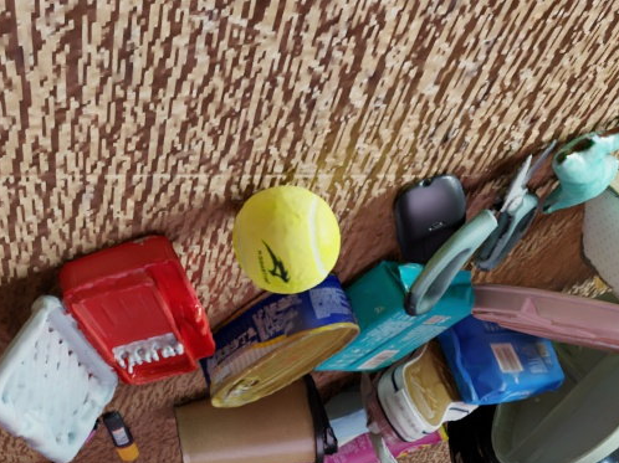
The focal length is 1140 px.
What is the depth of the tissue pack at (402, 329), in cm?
92.5
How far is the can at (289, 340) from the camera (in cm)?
88.7
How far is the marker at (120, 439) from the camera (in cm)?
103.6
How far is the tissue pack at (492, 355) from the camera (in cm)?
109.6
